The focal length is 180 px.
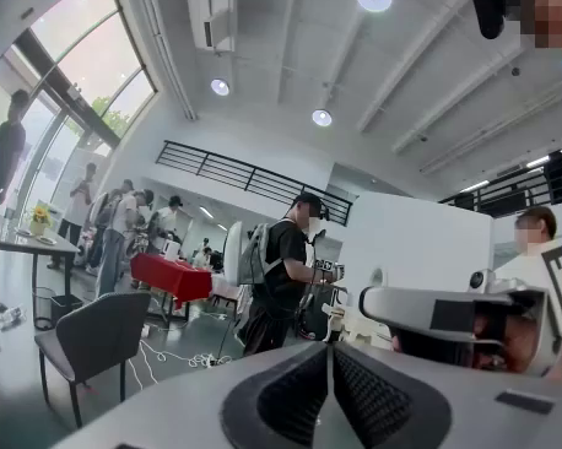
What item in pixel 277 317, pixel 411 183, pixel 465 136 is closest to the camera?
pixel 277 317

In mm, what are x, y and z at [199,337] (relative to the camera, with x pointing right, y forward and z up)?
(-1044, 1977, -1311)

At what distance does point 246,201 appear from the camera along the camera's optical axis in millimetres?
5318

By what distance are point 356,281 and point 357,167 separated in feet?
13.582

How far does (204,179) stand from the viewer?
540.7 cm

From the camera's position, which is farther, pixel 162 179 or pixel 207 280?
pixel 162 179

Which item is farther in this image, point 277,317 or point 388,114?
point 388,114

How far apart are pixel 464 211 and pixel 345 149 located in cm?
514.9

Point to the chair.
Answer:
(93,337)

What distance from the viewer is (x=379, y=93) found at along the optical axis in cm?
426.6

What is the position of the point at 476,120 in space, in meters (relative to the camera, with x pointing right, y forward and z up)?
(5.120, 3.057, 3.218)

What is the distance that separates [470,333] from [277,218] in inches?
204.63

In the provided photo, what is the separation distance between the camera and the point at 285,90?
5.460 metres

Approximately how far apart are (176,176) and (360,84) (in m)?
5.837

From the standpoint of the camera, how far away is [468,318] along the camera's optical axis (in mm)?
68

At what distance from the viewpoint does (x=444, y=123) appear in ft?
12.529

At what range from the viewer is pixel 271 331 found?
3.319 ft

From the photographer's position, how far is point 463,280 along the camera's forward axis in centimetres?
118.9
